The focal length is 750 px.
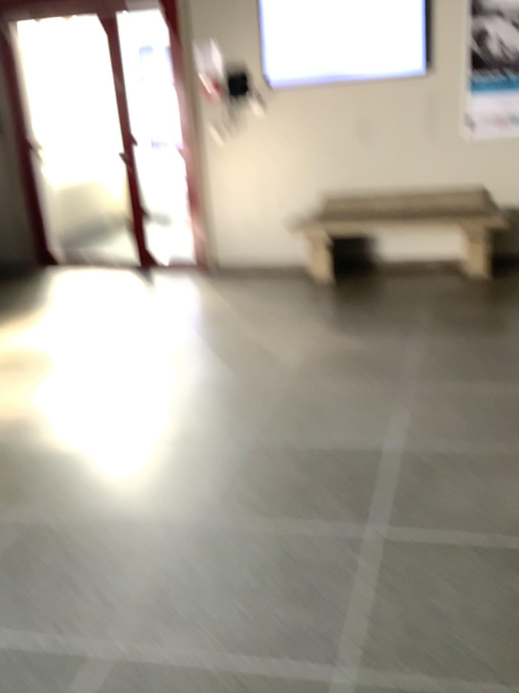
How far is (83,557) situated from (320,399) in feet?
5.08

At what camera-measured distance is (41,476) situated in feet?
10.7

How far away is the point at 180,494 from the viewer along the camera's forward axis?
3.00 m

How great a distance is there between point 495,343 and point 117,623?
9.48 ft

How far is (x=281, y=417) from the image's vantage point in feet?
11.9

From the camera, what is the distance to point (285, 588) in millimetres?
2346

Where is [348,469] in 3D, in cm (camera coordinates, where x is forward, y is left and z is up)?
(306, -36, -50)

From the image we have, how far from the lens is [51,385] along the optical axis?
14.3ft

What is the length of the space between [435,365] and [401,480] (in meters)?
1.33

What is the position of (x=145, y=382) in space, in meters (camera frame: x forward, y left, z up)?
(4.26, 0.64, -0.20)

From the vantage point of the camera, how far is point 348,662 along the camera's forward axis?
2.00 metres

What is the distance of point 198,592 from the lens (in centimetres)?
237

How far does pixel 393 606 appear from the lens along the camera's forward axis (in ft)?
7.27

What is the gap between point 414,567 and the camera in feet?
7.82

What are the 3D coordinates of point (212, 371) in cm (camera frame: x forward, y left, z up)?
(432, 27, -15)

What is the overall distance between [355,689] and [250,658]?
0.31m
